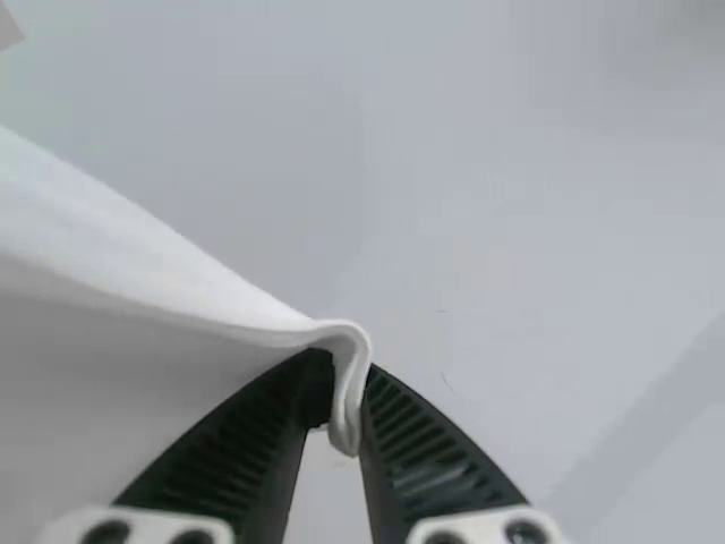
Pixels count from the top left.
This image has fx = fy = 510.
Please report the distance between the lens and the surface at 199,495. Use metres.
0.081 metres
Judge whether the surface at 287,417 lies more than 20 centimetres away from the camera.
nope
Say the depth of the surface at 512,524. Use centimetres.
7.3 centimetres
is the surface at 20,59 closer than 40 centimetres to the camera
yep
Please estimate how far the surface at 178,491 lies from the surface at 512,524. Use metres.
0.052 metres
